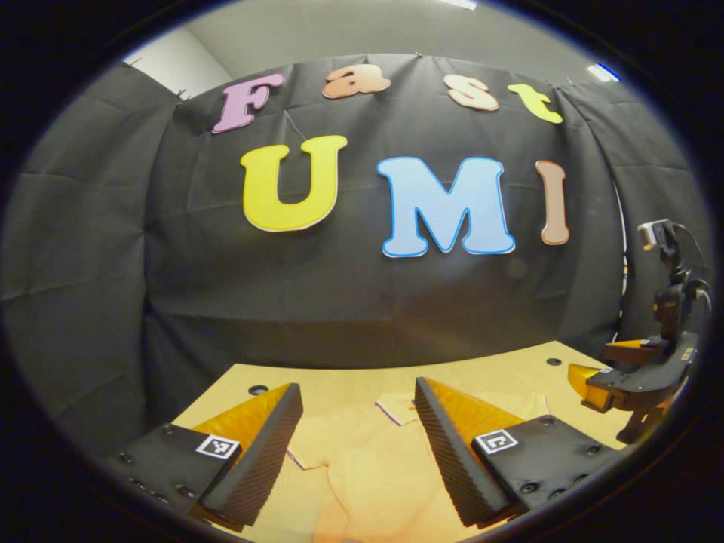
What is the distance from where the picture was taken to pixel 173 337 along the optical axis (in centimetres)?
69.0

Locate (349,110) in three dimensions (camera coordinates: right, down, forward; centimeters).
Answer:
(-3.8, -62.6, 65.3)

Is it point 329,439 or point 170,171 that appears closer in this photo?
point 329,439

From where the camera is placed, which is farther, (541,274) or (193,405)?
(541,274)

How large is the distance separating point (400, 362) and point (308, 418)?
1.168 feet

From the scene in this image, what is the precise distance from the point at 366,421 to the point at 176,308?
2.516 ft

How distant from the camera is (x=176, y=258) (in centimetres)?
67.9

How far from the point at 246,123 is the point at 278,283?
2.319 feet

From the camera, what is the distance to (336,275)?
0.682 metres

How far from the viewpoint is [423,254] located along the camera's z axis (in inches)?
26.56

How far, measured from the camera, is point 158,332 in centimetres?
68.6

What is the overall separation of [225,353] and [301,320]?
336 millimetres

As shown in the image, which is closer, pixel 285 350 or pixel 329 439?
pixel 329 439

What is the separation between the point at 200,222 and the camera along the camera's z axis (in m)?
0.678

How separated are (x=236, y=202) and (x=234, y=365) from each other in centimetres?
61.7

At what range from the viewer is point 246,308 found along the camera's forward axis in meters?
0.689

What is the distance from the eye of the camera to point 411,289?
68.2cm

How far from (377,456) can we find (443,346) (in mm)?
456

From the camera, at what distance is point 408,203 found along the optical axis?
65.8cm

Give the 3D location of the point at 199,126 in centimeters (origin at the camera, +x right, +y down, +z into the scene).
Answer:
(-67.8, -70.7, 66.2)

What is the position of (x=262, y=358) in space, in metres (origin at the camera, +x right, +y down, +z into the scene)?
(-0.327, 0.325, 0.702)
